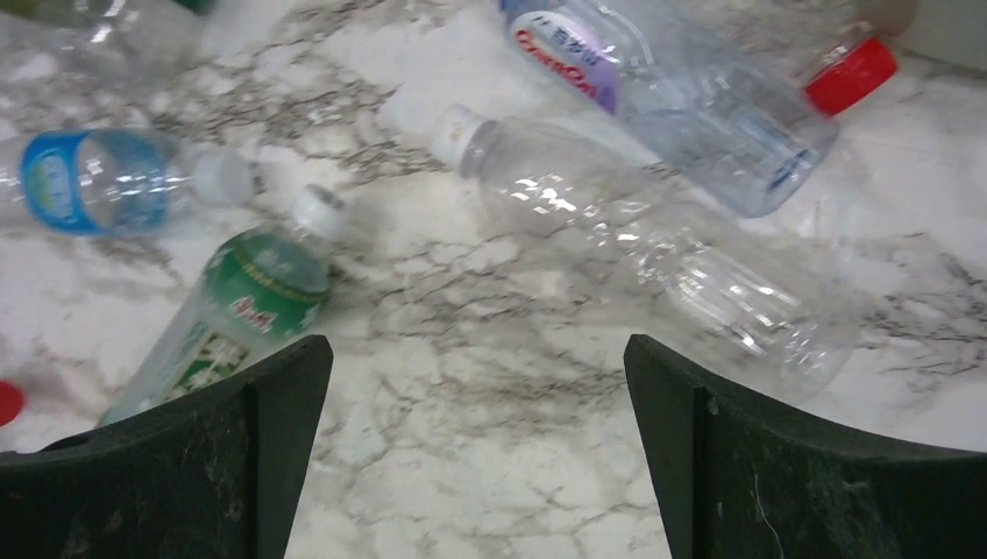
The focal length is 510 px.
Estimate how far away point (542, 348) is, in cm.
29.1
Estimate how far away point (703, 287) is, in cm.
27.0
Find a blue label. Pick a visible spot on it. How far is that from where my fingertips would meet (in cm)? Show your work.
Where the fingertips would meet: pixel (473, 345), depth ≈ 14.9 cm
Blue label: pixel (135, 162), depth ≈ 29.7 cm
Ahead = object depth - fingertip depth = 29.7 - 14.9 = 14.8 cm
Right of the fingertips ≈ -20.9 cm
Down from the fingertips ≈ -9.0 cm
Total distance = sqrt(ahead^2 + right^2 + down^2) = sqrt(14.8^2 + (-20.9)^2 + (-9.0)^2) = 27.1 cm
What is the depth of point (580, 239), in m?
0.281
